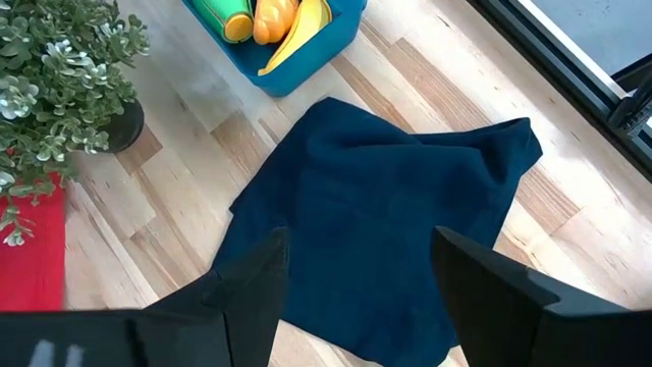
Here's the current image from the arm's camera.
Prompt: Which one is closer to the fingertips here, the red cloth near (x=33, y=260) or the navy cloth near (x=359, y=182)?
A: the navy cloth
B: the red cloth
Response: A

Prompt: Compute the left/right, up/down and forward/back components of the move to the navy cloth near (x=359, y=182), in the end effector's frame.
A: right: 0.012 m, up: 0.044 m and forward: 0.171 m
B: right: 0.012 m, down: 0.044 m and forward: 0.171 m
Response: B

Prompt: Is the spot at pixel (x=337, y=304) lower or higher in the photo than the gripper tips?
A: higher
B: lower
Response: B

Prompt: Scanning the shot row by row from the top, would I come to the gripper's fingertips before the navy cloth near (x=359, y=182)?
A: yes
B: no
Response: B

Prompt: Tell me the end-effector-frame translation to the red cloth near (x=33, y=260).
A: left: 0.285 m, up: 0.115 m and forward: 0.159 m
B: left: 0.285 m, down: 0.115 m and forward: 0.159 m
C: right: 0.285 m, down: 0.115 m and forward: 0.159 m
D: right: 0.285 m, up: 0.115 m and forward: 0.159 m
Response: B

